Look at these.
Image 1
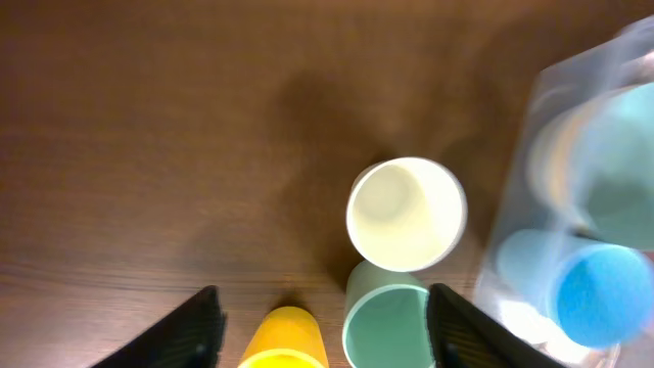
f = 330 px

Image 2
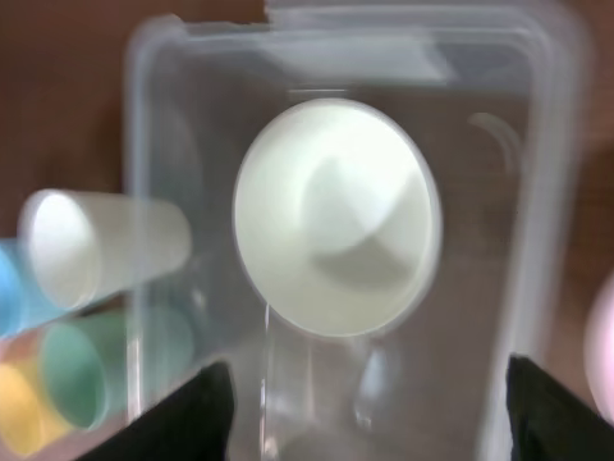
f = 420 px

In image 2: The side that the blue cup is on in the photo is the left.
